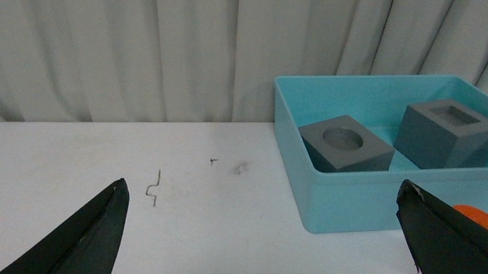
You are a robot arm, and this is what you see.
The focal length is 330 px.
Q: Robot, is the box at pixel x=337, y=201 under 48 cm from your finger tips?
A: Yes
